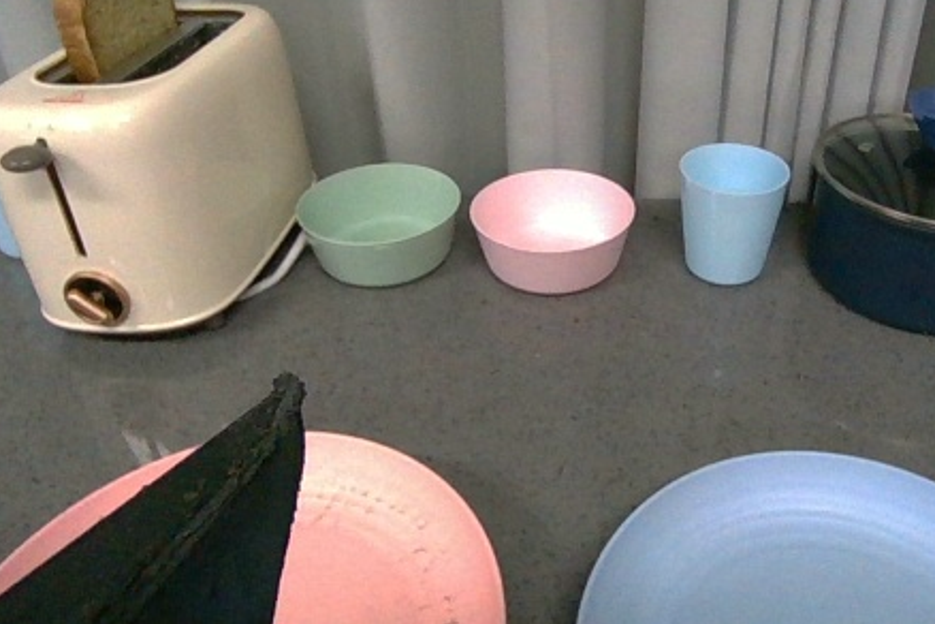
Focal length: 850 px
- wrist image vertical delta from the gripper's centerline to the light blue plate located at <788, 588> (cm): 27.0 down
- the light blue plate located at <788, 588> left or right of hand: right
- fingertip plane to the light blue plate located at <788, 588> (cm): 17.8
